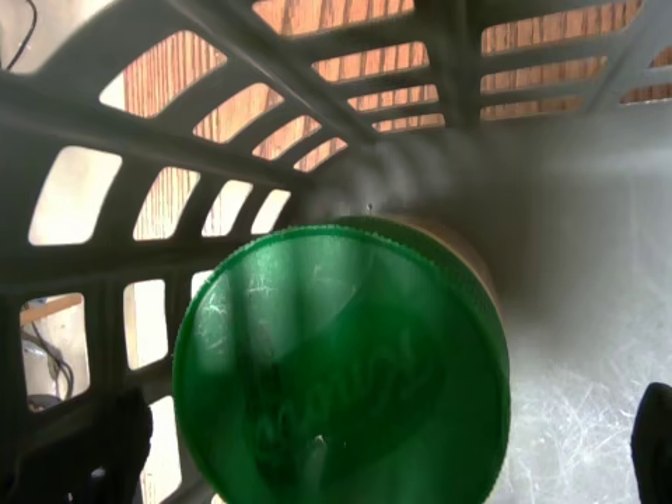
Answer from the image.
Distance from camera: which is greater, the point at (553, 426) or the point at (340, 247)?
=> the point at (553, 426)
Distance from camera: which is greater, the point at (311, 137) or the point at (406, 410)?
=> the point at (311, 137)
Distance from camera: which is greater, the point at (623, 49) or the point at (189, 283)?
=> the point at (189, 283)
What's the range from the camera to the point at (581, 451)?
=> 15.0 cm
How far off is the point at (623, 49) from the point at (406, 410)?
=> 8.4 cm
